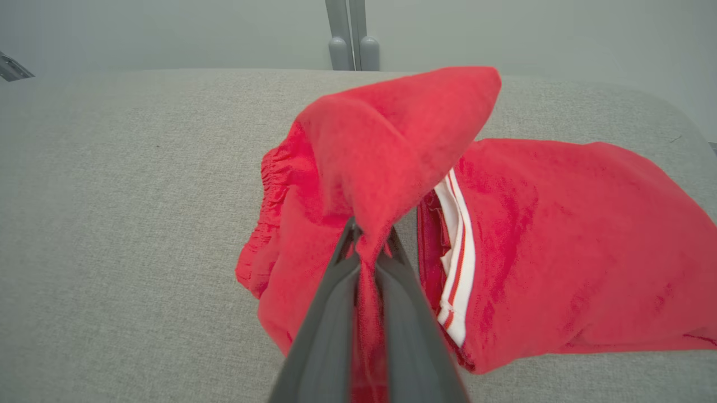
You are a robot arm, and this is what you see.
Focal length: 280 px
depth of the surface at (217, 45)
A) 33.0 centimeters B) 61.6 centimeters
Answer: B
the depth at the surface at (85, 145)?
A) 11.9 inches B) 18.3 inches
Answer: A
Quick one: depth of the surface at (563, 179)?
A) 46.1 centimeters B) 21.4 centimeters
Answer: B
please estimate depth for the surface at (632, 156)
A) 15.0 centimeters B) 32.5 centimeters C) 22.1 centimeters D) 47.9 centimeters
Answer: C
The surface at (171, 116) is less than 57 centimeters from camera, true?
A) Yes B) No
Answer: A
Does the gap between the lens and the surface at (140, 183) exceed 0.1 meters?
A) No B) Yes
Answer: B
